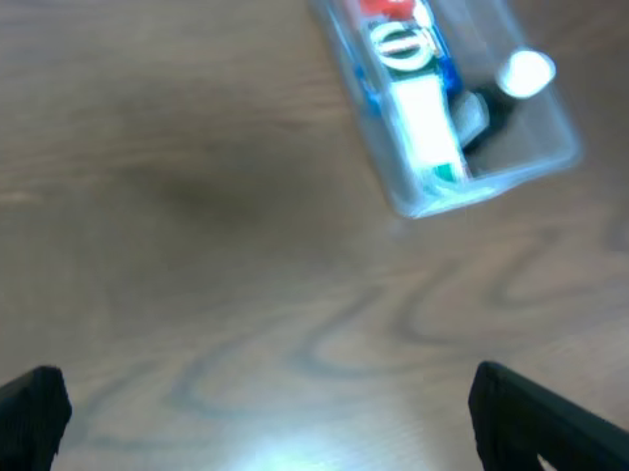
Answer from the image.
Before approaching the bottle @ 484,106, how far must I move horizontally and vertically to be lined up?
19.7 cm right / 1.1 cm up

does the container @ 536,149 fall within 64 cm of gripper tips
yes

